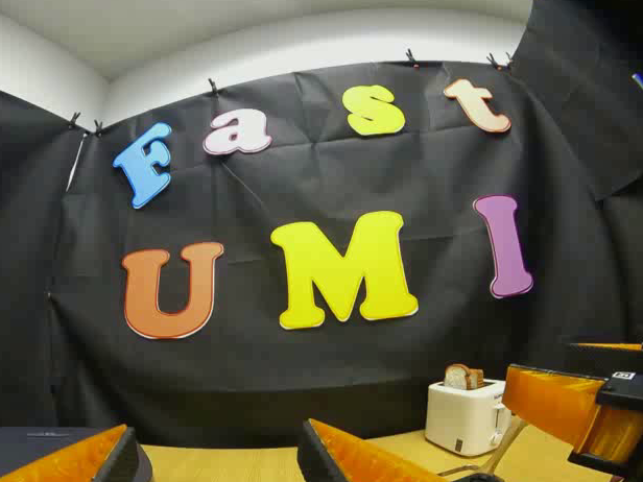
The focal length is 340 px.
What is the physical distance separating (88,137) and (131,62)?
114.9 cm

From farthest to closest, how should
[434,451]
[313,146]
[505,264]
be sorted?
[313,146] → [505,264] → [434,451]

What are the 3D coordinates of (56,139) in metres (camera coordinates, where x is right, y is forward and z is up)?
(-0.919, 0.885, 0.486)

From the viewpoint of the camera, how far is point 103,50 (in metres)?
1.478

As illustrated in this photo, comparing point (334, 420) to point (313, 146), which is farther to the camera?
point (313, 146)

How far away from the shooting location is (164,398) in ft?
2.105

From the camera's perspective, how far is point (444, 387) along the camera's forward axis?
61.5cm

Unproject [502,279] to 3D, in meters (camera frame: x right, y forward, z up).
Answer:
(0.444, 0.712, -0.080)

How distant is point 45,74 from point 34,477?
209.6 centimetres

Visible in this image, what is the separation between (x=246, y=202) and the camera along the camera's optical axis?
834mm

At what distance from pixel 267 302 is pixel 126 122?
95.3 centimetres

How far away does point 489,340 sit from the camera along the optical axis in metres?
0.685

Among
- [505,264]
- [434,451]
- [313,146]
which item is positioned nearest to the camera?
[434,451]

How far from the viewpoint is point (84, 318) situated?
0.717 meters

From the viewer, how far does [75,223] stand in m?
0.843

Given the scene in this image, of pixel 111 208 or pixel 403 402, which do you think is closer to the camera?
pixel 403 402

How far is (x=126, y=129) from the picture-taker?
1.012 meters

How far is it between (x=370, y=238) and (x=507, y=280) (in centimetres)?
36.2

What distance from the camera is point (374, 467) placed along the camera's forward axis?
0.313ft

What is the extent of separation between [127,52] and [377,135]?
6.068 ft

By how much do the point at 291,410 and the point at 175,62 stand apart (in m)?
2.014

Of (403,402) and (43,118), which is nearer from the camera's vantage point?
(403,402)

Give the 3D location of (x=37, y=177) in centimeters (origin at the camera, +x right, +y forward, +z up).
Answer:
(-90.2, 78.1, 29.0)
